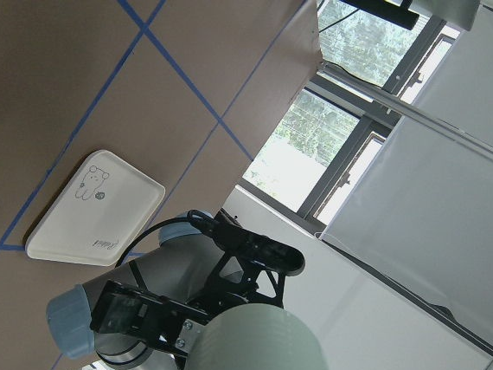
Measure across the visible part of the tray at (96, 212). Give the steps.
Real size ≈ 22.4 cm
Opposite edges: (64, 262), (134, 167)
Apparent size = √((134 - 64)² + (262 - 167)²) = 118 px
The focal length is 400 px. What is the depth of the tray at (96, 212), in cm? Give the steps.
Depth = focal length · real size / apparent size = 400 · 22.4 / 118 = 75.9 cm
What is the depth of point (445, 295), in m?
2.30
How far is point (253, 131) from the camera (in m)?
1.20
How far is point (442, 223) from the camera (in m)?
2.35
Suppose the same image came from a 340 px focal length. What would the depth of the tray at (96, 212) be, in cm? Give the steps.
Depth = focal length · real size / apparent size = 340 · 22.4 / 118 = 64.5 cm
